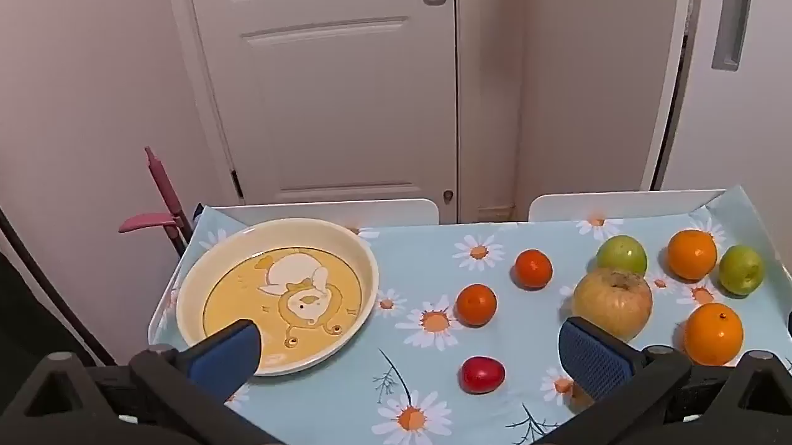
How wide should I open the fingers to get around the tomato at pixel (474, 303)? In m, please.
0.039
Which of the tomato at pixel (474, 303) and the cream-rimmed plate at pixel (302, 277) is at the greater distance from the camera?
cream-rimmed plate
For this image, determine the depth of the red fruit at pixel (481, 375). In m, please.
0.356
